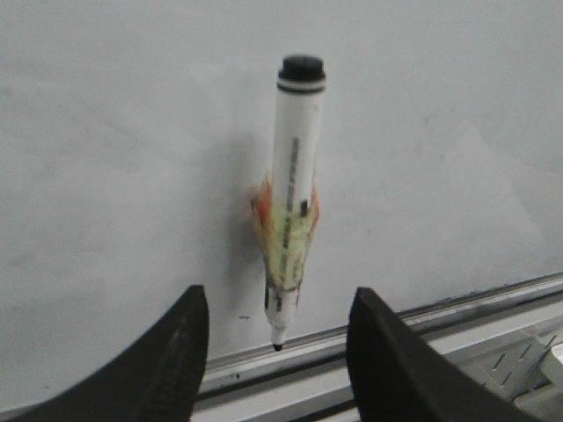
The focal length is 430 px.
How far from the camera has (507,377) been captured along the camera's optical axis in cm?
45.0

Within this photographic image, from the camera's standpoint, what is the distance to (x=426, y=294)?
274 mm

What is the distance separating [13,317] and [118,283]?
3.7 cm

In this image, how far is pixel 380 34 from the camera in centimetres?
16.1

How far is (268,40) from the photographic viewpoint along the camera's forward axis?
143 millimetres

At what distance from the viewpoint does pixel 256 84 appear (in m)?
0.150

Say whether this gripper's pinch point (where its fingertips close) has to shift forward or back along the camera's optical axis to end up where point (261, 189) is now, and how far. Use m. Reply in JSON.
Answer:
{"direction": "forward", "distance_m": 0.056}

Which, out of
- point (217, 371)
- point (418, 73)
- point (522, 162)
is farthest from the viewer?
point (522, 162)

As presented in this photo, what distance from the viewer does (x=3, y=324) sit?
0.520 feet

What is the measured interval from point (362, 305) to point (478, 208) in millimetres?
173

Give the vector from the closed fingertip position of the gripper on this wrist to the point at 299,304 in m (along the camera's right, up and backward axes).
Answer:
(0.009, -0.025, -0.109)

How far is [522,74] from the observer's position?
20.5 cm

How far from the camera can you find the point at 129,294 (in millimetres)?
175

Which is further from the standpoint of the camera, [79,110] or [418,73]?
[418,73]

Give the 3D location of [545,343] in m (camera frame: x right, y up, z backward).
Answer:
(0.270, -0.154, -0.448)

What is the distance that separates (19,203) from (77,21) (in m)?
0.060

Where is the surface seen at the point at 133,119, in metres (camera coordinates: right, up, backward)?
(-0.047, 0.024, -0.139)

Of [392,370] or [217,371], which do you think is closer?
[392,370]

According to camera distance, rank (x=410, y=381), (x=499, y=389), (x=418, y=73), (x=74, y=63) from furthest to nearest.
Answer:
1. (x=499, y=389)
2. (x=418, y=73)
3. (x=74, y=63)
4. (x=410, y=381)

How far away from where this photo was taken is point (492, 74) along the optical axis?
0.197 metres

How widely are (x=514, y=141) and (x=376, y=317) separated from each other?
17.8 centimetres

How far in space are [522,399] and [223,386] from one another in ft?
1.393

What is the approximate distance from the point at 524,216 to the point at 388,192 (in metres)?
0.125

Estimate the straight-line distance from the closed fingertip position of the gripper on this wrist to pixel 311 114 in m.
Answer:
0.063

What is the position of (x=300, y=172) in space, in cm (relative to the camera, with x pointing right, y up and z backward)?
(0.6, 0.7, -14.7)

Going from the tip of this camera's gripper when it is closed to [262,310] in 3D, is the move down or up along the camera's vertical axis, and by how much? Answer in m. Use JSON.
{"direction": "down", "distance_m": 0.025}

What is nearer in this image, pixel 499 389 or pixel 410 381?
pixel 410 381
